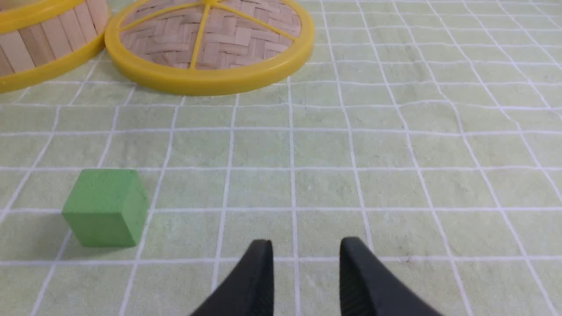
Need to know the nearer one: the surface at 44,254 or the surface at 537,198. the surface at 44,254
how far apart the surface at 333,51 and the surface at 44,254 31.8 cm
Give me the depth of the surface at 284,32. 40.4 cm
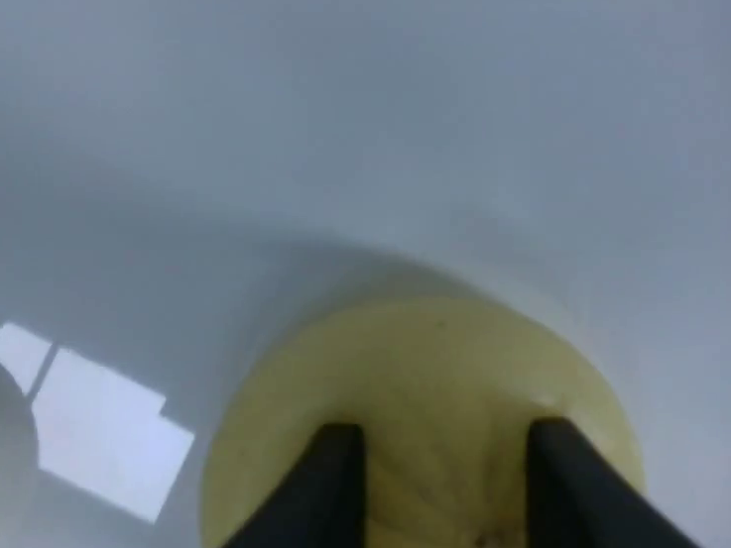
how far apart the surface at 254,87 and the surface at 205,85 0.7 cm
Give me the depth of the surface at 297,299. 13.7 cm
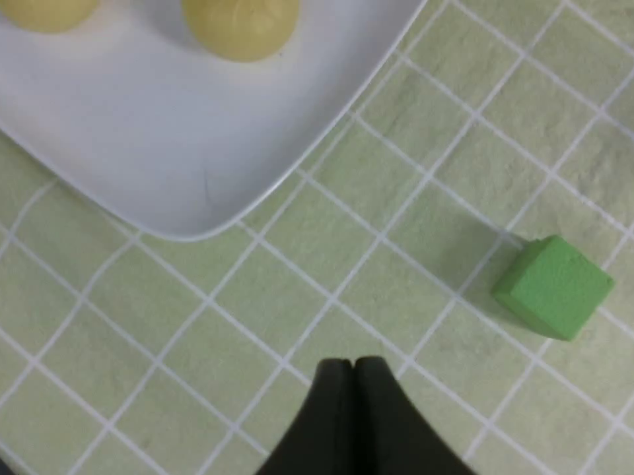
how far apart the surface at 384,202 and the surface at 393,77 6.6 cm
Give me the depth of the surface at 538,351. 29.5 cm
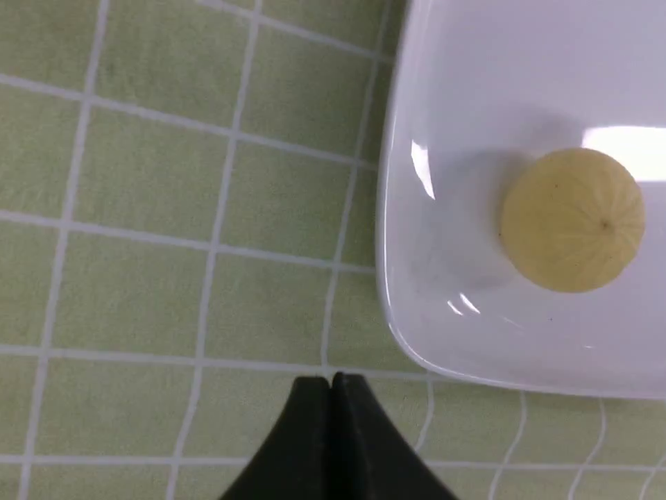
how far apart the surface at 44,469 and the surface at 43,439 1.0 cm
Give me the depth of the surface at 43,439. 19.0 cm
